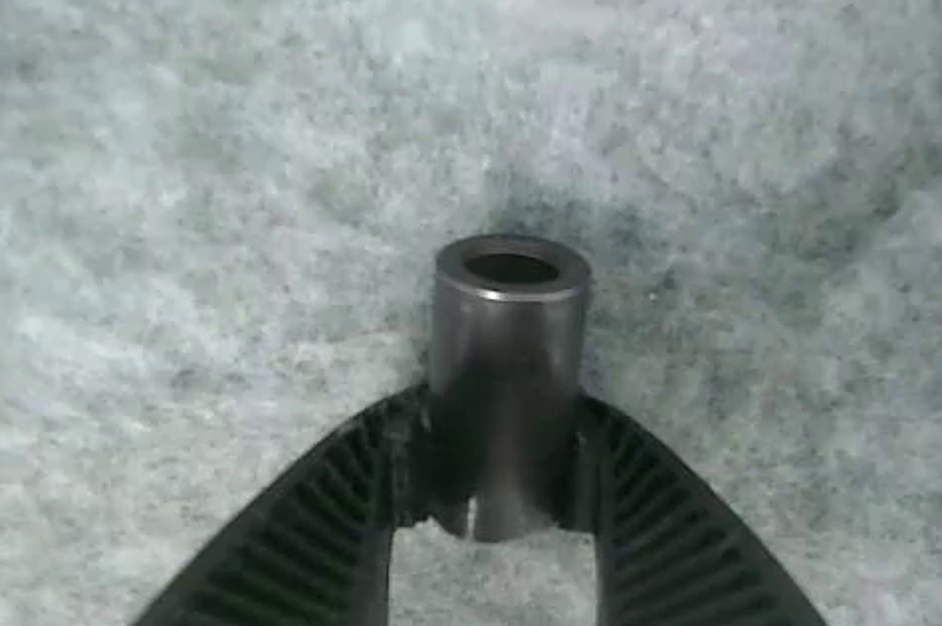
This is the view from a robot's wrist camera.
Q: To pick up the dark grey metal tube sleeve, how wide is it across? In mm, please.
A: 18 mm
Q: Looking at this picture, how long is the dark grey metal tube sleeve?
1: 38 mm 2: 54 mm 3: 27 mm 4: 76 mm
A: 1
